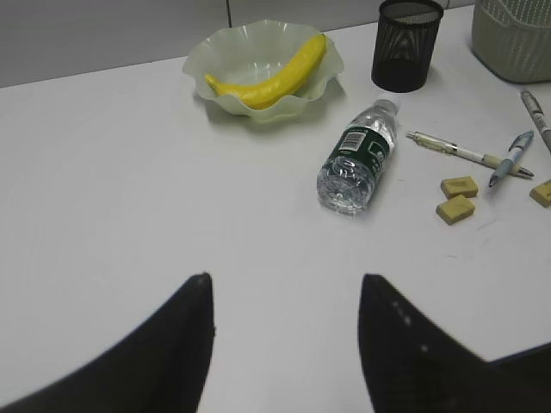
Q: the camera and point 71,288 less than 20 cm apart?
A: no
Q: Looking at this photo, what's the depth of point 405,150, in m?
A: 0.515 m
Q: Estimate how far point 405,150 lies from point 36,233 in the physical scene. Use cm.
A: 42.5 cm
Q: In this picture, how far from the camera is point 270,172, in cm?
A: 49.9 cm
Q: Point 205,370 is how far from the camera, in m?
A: 0.109 m
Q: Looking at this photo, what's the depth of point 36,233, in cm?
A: 45.1 cm
